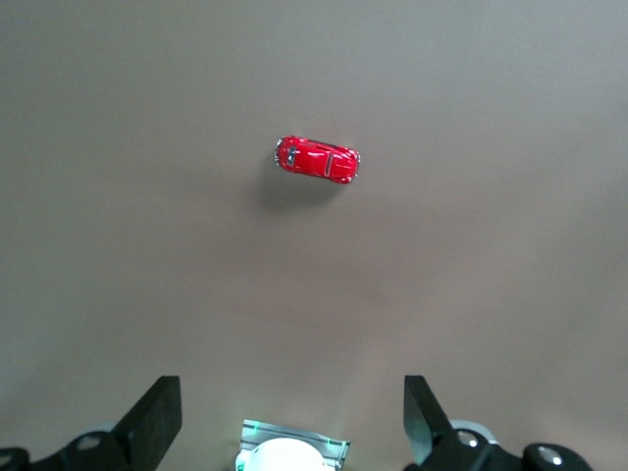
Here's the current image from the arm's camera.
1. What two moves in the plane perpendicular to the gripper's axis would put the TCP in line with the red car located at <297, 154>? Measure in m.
left 0.015 m, then up 0.142 m
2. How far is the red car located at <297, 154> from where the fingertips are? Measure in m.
around 0.364 m
